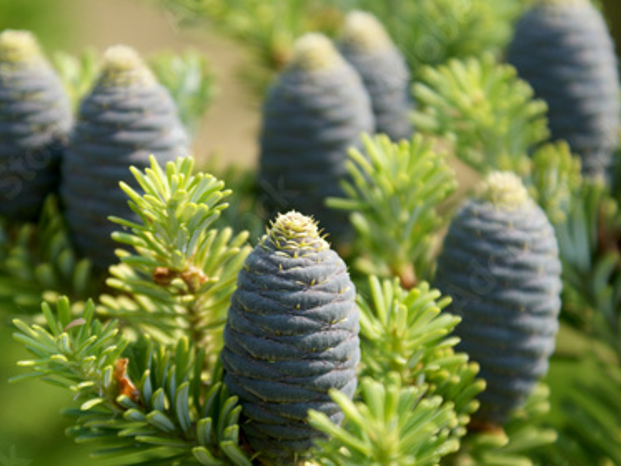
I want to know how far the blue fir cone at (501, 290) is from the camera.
28.3 cm.
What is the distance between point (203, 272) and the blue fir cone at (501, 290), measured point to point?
7.0 cm.
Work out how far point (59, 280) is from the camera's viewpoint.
33.1 cm.
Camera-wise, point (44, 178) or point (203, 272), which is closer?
Point (203, 272).
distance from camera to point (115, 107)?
31.2 cm.
